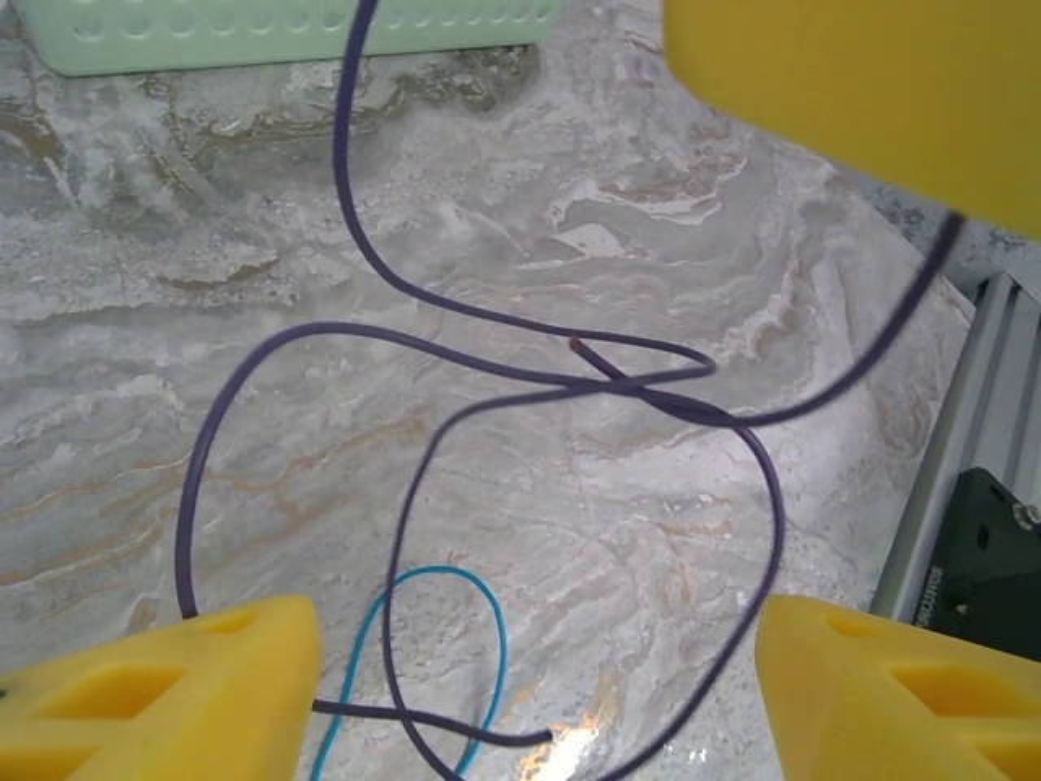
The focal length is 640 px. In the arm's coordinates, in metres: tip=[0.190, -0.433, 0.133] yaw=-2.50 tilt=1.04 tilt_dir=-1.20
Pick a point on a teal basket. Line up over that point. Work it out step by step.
Teal basket: pixel (82, 36)
Going straight down, the gripper lands at: (375, 697)
Error right in the image ≈ -0.131 m
Error up in the image ≈ 0.195 m
Image right, in the arm's axes = (cos(yaw), sin(yaw)) = (cos(-2.50), sin(-2.50)) = (-0.801, -0.598)
Image up, in the arm's axes = (-sin(yaw), cos(yaw)) = (0.598, -0.801)
Move = error right × image right + error up × image up = -0.131 × (-0.801, -0.598) + 0.195 × (0.598, -0.801) = (0.222, -0.078) m
New position = tip + move = (0.190, -0.433) + (0.222, -0.078) = (0.412, -0.511) m
Distance to move = √(0.222² + (-0.078)²) = 0.235 m
Lined up already (within 0.02 m)? 0.235 ≥ 0.02, so no
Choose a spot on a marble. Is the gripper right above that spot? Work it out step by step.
Marble: pixel (550, 183)
Going straight down, the gripper lands at: (375, 697)
Error right in the image ≈ 0.054 m
Error up in the image ≈ 0.228 m
Image right, in the arm's axes = (cos(yaw), sin(yaw)) = (cos(-2.50), sin(-2.50)) = (-0.801, -0.598)
Image up, in the arm's axes = (-sin(yaw), cos(yaw)) = (0.598, -0.801)
Move = error right × image right + error up × image up = 0.054 × (-0.801, -0.598) + 0.228 × (0.598, -0.801) = (0.093, -0.215) m
New position = tip + move = (0.190, -0.433) + (0.093, -0.215) = (0.283, -0.648) m
Distance to move = √(0.093² + (-0.215)²) = 0.234 m
Lined up (within 0.02 m)? 0.234 ≥ 0.02, so no
